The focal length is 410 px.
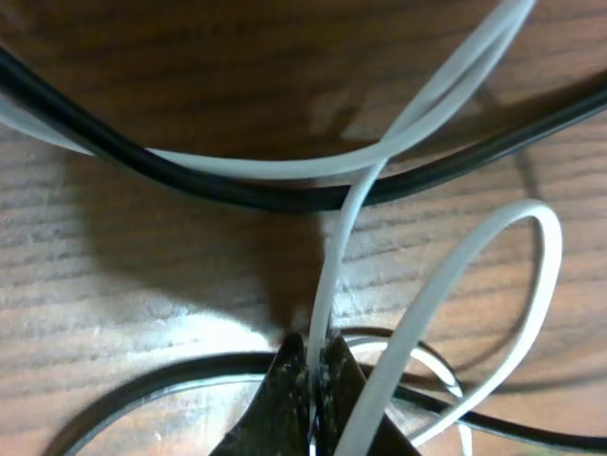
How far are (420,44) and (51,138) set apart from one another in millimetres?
68

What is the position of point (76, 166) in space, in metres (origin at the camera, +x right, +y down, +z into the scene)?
(-0.042, -0.011, 0.075)

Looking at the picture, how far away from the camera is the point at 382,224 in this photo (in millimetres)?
91

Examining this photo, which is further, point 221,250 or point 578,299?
point 578,299

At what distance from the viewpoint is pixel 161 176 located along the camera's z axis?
0.076 m

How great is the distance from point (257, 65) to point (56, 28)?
32 millimetres

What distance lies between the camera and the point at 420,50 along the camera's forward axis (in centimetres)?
7.5

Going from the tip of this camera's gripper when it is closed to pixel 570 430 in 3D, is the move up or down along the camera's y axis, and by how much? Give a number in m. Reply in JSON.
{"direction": "down", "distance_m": 0.037}

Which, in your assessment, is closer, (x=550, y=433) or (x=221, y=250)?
(x=221, y=250)

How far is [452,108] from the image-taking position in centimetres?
8.1

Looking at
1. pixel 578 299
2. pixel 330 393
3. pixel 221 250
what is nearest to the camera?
pixel 330 393

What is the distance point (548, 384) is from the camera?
0.129 m

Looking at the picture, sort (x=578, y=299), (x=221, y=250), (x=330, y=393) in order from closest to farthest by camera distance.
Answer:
(x=330, y=393) < (x=221, y=250) < (x=578, y=299)

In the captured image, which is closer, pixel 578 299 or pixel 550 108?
pixel 550 108

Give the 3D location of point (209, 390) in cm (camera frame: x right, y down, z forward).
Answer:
(-2.5, 4.2, 10.7)

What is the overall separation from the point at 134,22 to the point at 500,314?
10.8cm

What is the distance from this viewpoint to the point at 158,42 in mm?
68

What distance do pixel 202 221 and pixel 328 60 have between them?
4.0 cm

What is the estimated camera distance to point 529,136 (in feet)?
0.279

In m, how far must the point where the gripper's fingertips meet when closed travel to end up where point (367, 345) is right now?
0.020

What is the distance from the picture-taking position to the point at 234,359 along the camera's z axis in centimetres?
10.3

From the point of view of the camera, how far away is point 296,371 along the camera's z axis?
74 mm

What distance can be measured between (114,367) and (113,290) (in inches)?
0.91

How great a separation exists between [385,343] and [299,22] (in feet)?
0.257

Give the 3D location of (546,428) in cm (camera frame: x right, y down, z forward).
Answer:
(8.4, 6.9, 14.1)

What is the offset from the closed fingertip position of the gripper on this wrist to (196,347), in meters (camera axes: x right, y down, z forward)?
(-0.026, -0.005, 0.005)

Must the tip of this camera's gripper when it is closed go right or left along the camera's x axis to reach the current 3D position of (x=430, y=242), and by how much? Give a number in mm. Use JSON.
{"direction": "right", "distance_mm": 30}
